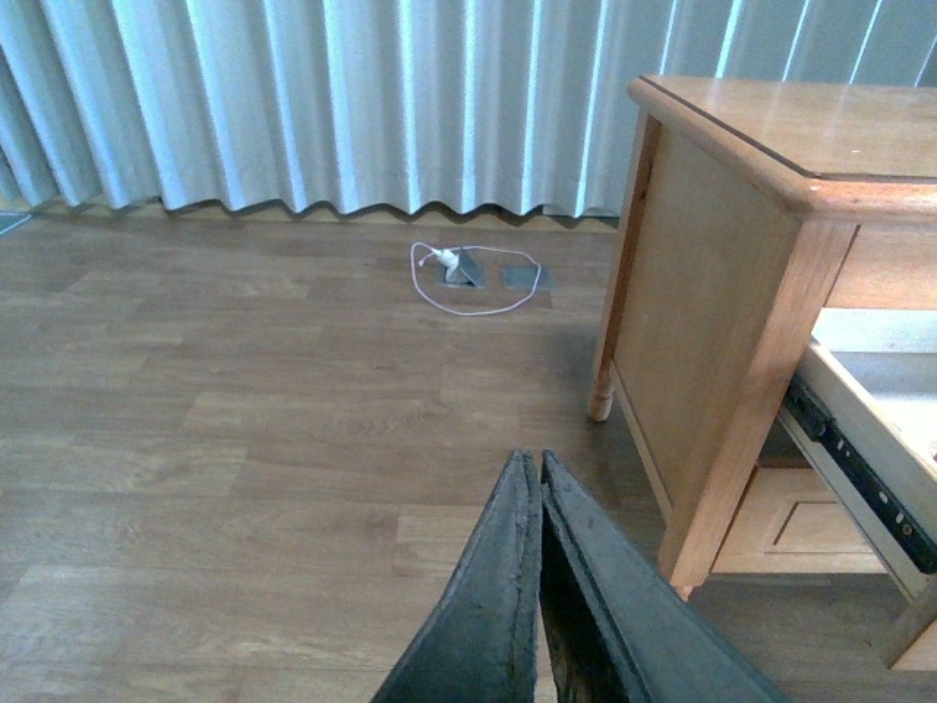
Prompt: State the lateral offset of the table leg at column 738, row 440 with respect to the gripper tips.
(A) 213 mm left
(B) 213 mm right
Response: B

Prompt: Along the line the hand is pointing, how far ahead of the fingertips does the table leg at column 738, row 440 lie?
(A) 155 mm
(B) 593 mm
(C) 303 mm
(D) 79 mm
Response: C

